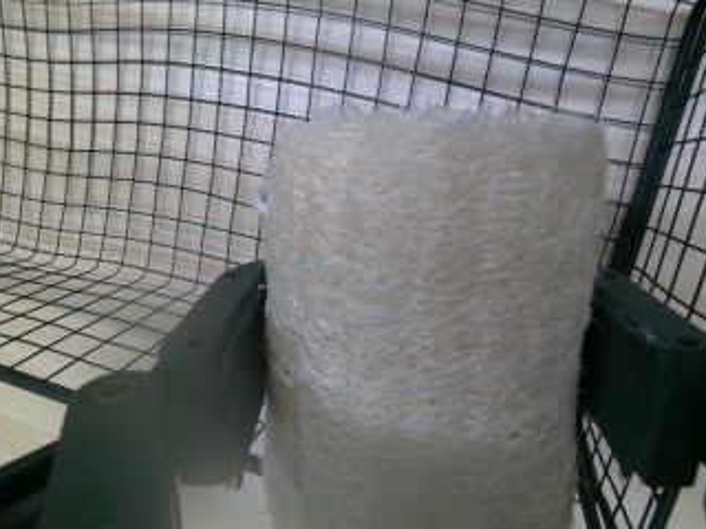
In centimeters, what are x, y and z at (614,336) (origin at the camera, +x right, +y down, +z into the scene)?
(4.3, 1.2, 7.7)

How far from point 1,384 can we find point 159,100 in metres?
0.19

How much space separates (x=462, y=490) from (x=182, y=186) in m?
0.18

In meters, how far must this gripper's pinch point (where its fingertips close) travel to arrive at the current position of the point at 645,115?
0.10

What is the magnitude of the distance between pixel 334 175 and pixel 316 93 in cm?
12.7

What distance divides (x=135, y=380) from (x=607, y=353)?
0.07 meters

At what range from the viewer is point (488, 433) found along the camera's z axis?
7.0cm

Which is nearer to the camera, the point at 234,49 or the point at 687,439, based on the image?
the point at 687,439

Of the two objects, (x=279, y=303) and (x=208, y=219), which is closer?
(x=279, y=303)

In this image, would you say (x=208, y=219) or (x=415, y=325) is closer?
(x=415, y=325)

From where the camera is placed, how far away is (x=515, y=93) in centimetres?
16.1

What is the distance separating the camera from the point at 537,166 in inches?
2.49

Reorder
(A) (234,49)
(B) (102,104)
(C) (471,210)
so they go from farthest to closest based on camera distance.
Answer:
(B) (102,104)
(A) (234,49)
(C) (471,210)

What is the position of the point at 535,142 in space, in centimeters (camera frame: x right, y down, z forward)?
(2.4, -1.6, 6.3)

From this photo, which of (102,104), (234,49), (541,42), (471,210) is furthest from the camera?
(102,104)

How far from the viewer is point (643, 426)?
6.9 centimetres

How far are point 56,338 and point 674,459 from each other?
268 mm

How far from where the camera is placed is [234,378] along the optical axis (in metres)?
0.07

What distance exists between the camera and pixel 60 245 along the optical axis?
23.6 cm

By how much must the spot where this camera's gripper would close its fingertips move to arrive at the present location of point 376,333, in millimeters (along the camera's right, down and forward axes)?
(-10, 4, -43)

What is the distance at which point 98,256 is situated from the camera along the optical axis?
0.756ft

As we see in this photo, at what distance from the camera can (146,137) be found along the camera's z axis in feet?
0.69

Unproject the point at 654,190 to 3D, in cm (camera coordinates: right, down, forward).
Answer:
(9.9, -2.4, 15.2)

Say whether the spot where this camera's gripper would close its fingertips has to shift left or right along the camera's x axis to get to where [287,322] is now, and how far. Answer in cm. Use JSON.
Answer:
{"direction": "left", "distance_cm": 2.4}

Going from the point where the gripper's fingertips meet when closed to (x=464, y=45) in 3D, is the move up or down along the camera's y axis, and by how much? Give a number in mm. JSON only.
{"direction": "up", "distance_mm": 82}

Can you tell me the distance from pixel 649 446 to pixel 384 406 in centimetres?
3.9

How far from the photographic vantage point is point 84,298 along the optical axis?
0.24 m
